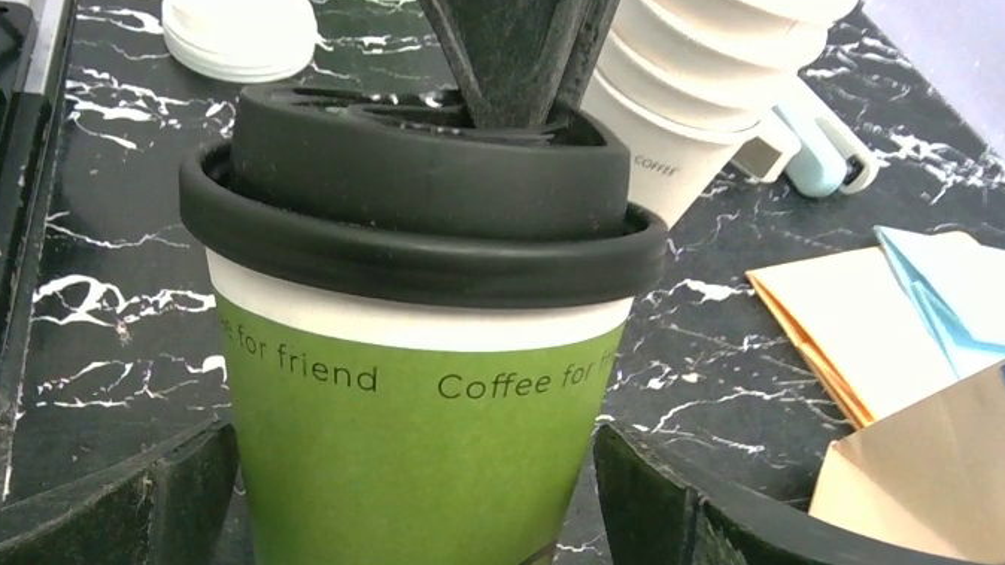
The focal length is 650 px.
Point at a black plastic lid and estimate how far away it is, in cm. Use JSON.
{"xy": [372, 160], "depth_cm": 8.7}
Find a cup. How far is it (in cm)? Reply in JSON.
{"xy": [419, 342], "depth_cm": 9.0}
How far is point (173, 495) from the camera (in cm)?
11.7
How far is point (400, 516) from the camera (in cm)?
10.5
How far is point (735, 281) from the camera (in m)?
0.381
